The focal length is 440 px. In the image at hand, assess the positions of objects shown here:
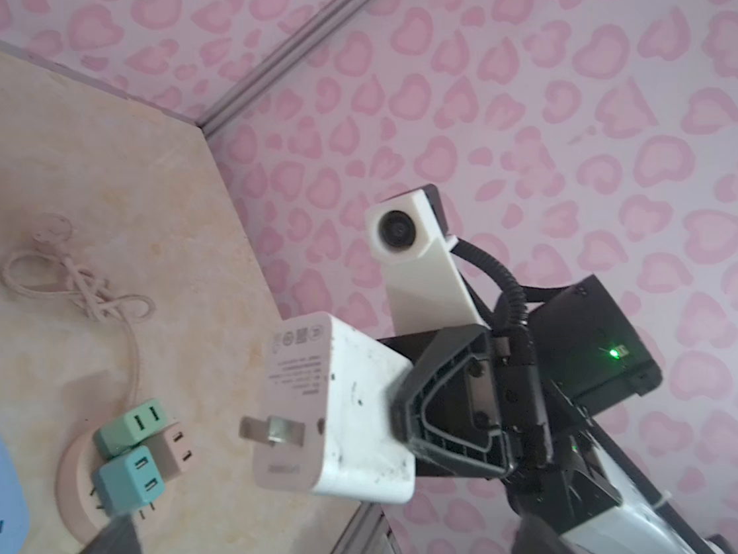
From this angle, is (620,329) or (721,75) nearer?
(620,329)

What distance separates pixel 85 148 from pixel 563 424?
0.59 m

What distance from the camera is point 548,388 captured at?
0.939ft

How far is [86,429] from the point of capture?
38.3 cm

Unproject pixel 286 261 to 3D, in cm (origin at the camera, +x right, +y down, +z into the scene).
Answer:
(-16.5, -2.7, 85.3)

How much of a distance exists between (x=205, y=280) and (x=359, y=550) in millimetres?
458

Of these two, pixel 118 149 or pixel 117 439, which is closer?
pixel 117 439

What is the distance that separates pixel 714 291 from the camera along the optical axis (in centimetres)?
67.1

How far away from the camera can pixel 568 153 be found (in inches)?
28.08

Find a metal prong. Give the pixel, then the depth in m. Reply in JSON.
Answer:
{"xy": [271, 432], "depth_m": 0.134}

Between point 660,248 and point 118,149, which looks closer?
point 118,149

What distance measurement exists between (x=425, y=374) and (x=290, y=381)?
0.06 metres

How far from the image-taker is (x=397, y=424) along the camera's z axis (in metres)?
0.16

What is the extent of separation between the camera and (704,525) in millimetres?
683

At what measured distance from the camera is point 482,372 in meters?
0.21

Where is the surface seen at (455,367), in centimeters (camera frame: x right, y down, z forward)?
(3.6, 3.7, 19.7)

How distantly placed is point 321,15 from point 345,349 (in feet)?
2.54

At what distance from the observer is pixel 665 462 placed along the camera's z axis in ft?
2.27
